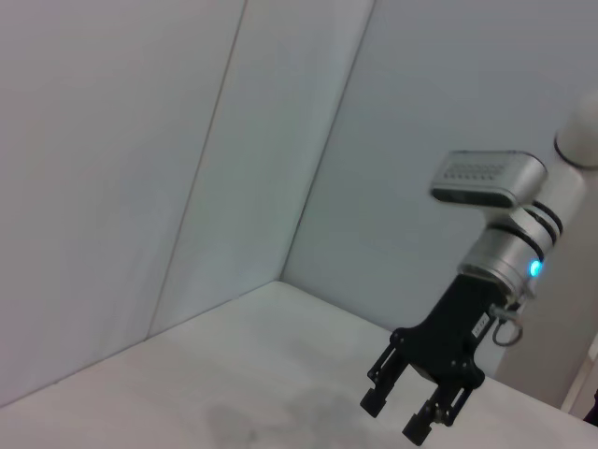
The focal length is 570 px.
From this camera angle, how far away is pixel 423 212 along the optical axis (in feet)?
3.032

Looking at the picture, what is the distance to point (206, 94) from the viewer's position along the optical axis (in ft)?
1.825

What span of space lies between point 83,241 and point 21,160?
0.384 feet

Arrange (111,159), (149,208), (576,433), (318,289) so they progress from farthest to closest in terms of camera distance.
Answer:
1. (318,289)
2. (576,433)
3. (149,208)
4. (111,159)

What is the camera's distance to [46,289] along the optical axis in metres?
0.465

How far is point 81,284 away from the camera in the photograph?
0.507 m

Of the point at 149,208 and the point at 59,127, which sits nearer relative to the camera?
the point at 59,127

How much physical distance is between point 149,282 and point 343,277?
0.440m

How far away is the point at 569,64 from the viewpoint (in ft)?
2.730

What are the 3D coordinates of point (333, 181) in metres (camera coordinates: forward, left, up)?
(0.968, -0.069, 0.077)

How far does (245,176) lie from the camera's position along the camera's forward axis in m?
0.724

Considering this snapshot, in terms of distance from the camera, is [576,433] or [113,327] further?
[576,433]

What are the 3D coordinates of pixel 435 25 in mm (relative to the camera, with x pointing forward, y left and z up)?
(876, -218, 307)

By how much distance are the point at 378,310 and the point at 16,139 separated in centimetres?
70.9

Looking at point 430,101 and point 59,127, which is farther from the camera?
point 430,101

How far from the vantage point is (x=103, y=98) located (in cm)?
42.6

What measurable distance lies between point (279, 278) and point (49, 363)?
551mm

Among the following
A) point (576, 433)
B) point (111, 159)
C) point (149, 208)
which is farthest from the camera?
point (576, 433)

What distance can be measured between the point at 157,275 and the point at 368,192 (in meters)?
0.438

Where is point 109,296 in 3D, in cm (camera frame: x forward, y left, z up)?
(56.1, 17.9, -6.9)

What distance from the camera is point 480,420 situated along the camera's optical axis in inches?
29.38

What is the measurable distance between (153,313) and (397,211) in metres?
0.452

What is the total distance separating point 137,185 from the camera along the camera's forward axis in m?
0.519
